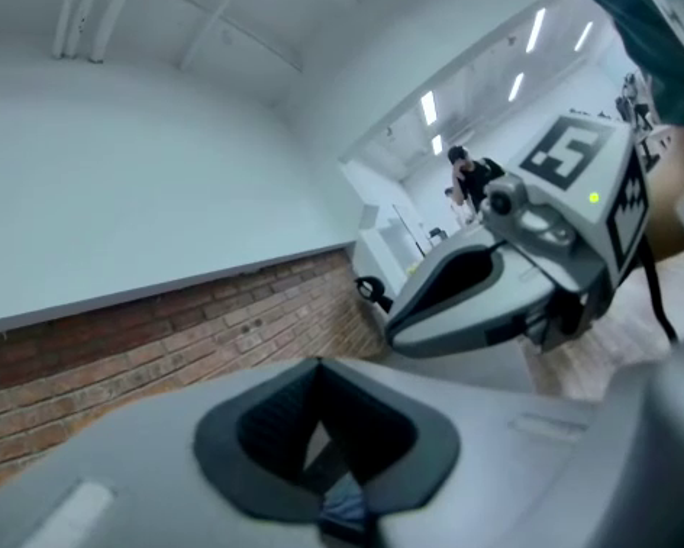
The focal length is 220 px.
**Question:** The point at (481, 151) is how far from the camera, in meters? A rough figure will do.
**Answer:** 4.21

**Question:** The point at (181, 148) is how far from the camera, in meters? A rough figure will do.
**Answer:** 0.75

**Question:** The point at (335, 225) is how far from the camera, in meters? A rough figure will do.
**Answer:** 1.62

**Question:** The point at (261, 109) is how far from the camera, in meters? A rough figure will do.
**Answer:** 1.60

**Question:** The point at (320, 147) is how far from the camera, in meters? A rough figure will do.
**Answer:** 1.81

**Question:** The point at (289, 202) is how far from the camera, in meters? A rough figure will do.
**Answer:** 1.27

